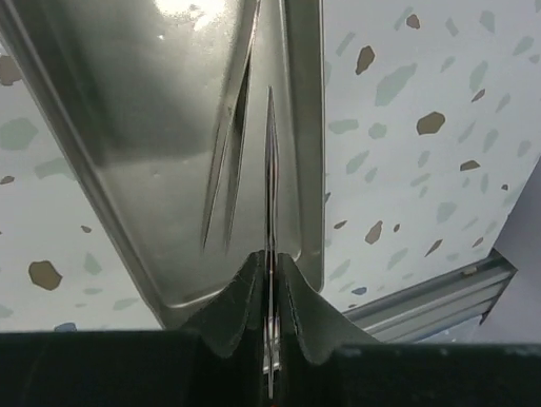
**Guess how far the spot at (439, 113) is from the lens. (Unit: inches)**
8.6 inches

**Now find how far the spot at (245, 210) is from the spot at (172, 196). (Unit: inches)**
1.6 inches

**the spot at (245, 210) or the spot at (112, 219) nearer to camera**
the spot at (112, 219)

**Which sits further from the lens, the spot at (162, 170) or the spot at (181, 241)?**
the spot at (181, 241)

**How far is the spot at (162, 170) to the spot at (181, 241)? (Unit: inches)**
1.8 inches

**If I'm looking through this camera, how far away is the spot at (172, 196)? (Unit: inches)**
7.4 inches

